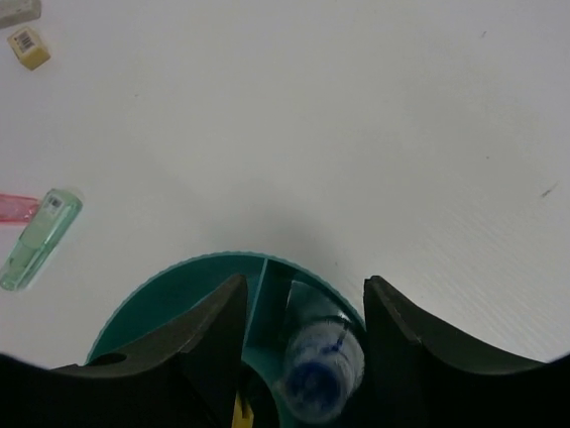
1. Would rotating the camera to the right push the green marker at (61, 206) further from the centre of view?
yes
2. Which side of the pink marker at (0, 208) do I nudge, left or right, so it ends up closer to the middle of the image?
left
